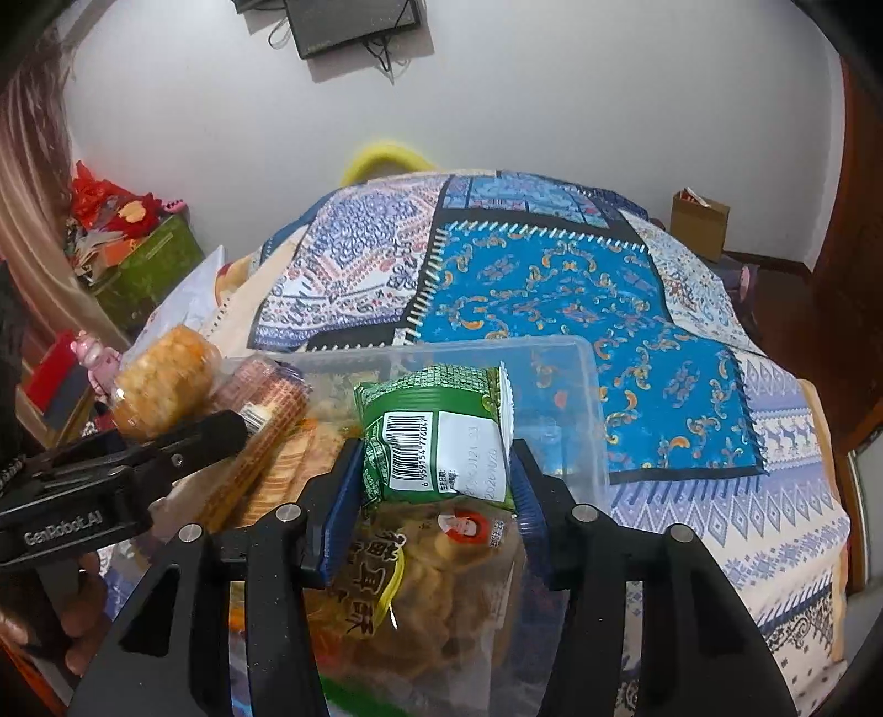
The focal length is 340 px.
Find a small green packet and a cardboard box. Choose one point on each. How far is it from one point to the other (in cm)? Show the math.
Small green packet: at (436, 424), depth ≈ 10.3 cm
Cardboard box: at (697, 225), depth ≈ 75.4 cm
Gap across the image ≈ 94.2 cm
Depth gap = 75.4 - 10.3 = 65.1 cm
Distance = √(gap across the image² + depth gap²) = √(94.2² + 65.1²) = 114.5 cm
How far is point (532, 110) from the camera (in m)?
0.841
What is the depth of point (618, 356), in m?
0.201
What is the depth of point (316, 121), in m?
0.923
